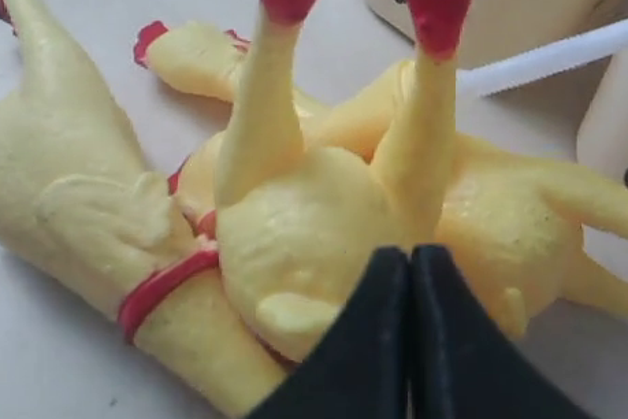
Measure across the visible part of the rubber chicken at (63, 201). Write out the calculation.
Real span ≈ 7.1 cm
Opposite edges: (1, 243), (141, 150)
Span in the image = √((141 − 1)² + (243 − 150)²) = 168 px
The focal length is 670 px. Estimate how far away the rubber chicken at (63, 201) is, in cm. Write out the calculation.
Distance from the camera = focal length × real span / span in the image = 670 × 7.1 / 168 = 28.3 cm
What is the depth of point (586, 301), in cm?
35.1
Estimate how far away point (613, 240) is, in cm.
38.9
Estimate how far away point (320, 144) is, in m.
0.315
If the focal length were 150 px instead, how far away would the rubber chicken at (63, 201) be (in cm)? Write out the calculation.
Distance from the camera = focal length × real span / span in the image = 150 × 7.1 / 168 = 6.3 cm
